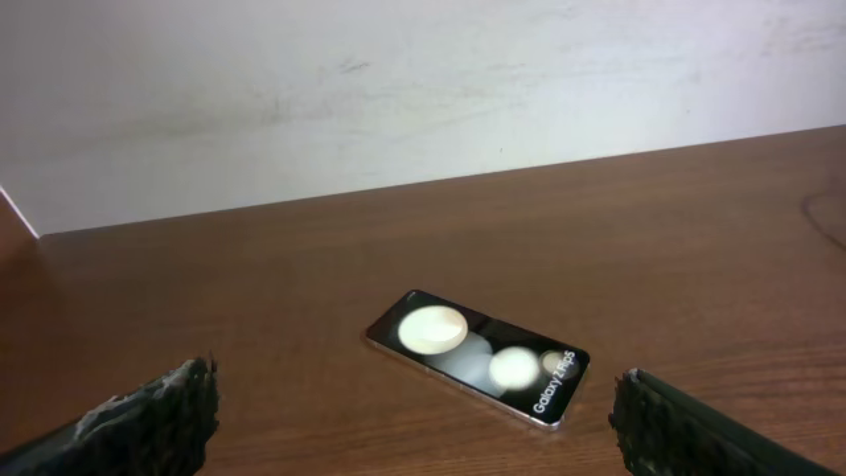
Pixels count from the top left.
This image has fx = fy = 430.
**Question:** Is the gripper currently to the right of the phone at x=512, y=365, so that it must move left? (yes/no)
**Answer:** no

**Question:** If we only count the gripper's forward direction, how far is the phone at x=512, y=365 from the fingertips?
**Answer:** 16.5 cm

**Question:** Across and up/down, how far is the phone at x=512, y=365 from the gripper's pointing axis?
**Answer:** 6.4 cm right; 14.4 cm down

